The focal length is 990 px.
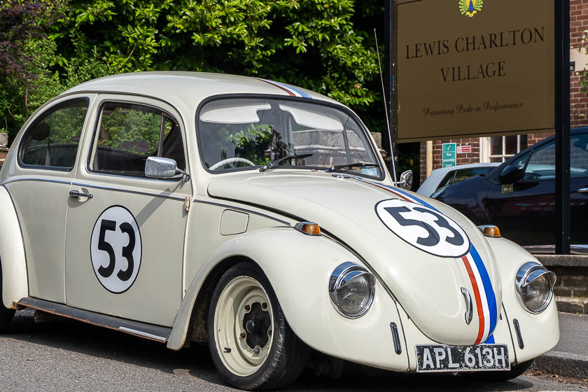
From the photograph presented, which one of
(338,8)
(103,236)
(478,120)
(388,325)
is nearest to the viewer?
(388,325)

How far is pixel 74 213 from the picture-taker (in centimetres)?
648

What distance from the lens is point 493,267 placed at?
548cm

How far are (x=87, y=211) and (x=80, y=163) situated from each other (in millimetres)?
409

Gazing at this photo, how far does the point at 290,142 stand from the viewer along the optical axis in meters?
6.32

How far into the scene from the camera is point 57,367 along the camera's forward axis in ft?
19.0

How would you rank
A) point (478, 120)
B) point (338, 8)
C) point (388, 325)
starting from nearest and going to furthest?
1. point (388, 325)
2. point (478, 120)
3. point (338, 8)

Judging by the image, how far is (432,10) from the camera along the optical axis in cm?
1044

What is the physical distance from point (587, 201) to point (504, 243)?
15.3 feet

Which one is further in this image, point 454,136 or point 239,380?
point 454,136

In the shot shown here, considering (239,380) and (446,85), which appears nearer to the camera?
(239,380)

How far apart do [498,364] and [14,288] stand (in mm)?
3345

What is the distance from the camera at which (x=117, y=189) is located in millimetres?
6273

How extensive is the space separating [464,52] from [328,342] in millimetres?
5867

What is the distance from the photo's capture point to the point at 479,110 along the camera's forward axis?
10021mm

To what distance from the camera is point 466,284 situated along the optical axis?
17.2ft

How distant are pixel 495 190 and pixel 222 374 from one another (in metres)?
6.55

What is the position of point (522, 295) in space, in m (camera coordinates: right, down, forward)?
(1.28, 0.55, 5.50)

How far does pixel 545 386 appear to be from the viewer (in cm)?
582

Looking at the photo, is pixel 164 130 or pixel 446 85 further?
pixel 446 85

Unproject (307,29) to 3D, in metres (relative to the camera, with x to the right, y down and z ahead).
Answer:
(0.34, -4.12, 24.52)

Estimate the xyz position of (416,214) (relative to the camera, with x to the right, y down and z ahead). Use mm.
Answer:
(691, 104, 5553)

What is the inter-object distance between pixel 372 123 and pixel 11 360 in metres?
21.6
